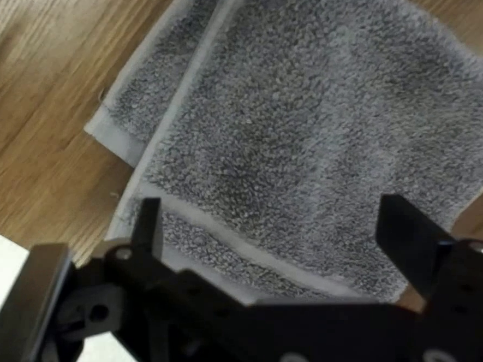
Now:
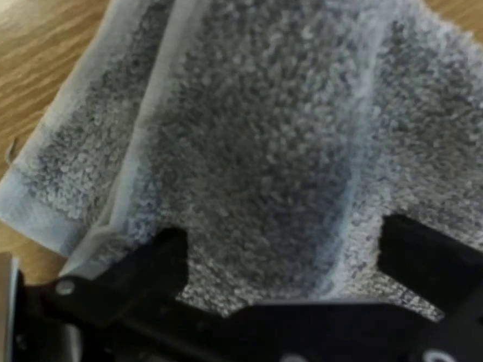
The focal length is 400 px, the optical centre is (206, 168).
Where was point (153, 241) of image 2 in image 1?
on the gripper
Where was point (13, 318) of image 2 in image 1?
on the gripper
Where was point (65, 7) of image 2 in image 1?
out of view
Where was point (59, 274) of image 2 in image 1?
on the gripper
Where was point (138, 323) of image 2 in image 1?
on the gripper
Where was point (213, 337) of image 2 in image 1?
on the gripper
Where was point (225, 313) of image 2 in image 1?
on the gripper
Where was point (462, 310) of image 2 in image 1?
on the gripper
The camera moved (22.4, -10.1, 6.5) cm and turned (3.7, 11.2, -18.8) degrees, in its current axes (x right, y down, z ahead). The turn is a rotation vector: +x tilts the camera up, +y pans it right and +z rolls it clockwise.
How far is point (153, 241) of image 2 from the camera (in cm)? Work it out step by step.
In image 1: it moves with the camera, so can't triangulate
Depth ≈ 12.5 cm
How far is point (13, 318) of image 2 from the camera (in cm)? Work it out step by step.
In image 1: it moves with the camera, so can't triangulate
Depth ≈ 8.8 cm
